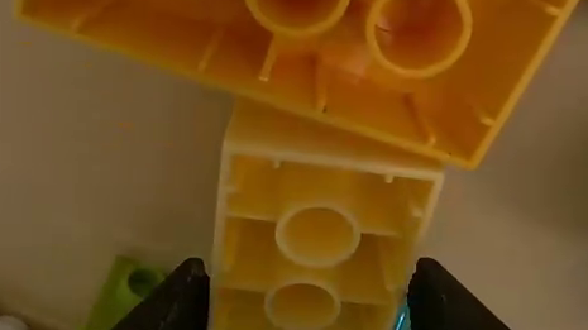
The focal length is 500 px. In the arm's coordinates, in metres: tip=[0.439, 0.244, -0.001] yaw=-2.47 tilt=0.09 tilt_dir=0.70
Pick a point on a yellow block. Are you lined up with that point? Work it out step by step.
Yellow block: at (315, 268)
Spot straight below the gripper: (308, 286)
Offset right in the picture ≈ 0.002 m
Offset up in the picture ≈ 0.012 m
Picture right, in the arm's axes = (cos(yaw), sin(yaw)) = (cos(-2.47), sin(-2.47)) = (-0.783, -0.622)
Picture up, in the arm's axes = (-sin(yaw), cos(yaw)) = (0.622, -0.783)
Move = offset right · picture right + offset up · picture up = 0.002 · (-0.783, -0.622) + 0.012 · (0.622, -0.783) = (0.006, -0.011) m
New position = tip + move = (0.439, 0.244) + (0.006, -0.011) = (0.445, 0.233) m
Distance to move = √(0.006² + (-0.011)²) = 0.013 m
Lined up (within 0.02 m)? 0.013 < 0.02, so yes
